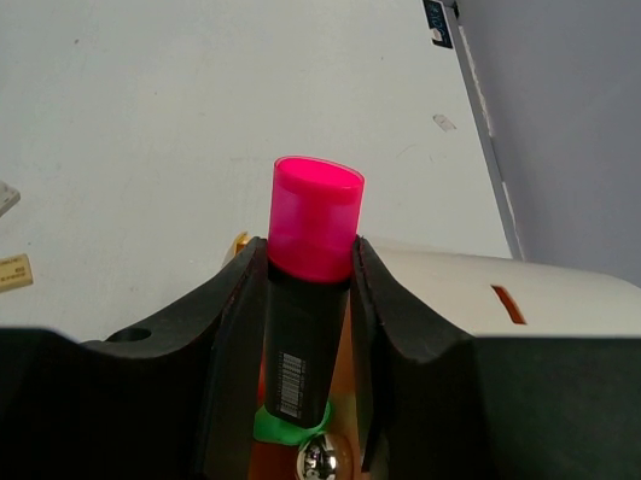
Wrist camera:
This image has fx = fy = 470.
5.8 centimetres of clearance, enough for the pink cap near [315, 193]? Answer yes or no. yes
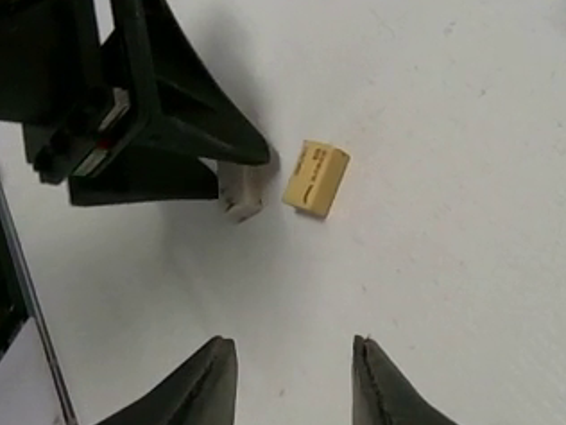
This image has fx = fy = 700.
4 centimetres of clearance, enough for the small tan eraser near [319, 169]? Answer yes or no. yes
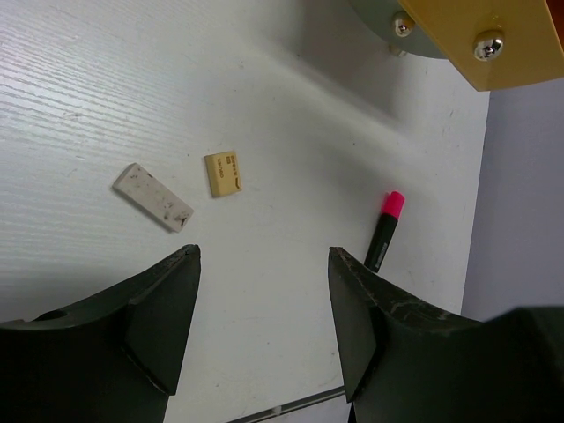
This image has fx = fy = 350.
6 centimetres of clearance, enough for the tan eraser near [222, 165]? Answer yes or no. yes
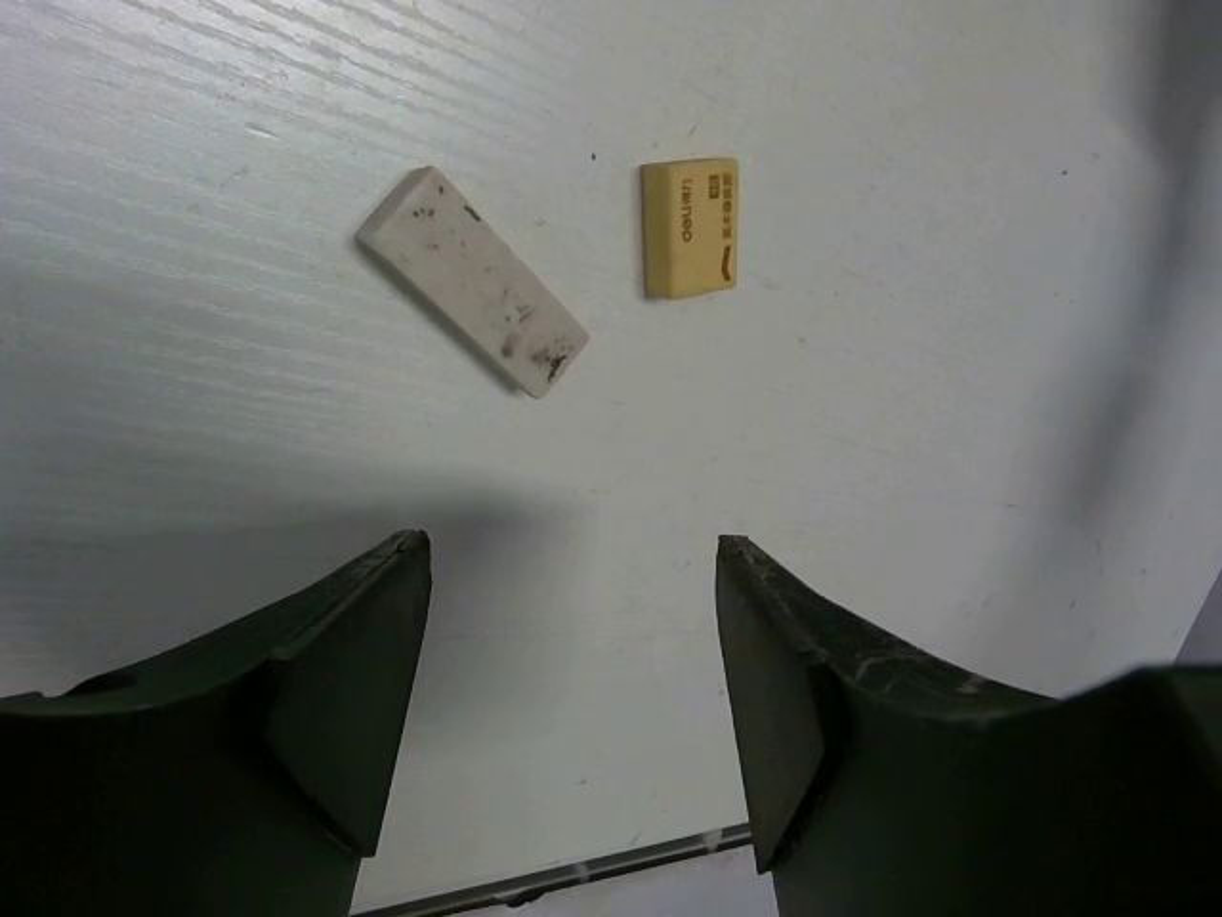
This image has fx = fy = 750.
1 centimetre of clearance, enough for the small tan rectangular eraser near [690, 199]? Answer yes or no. no
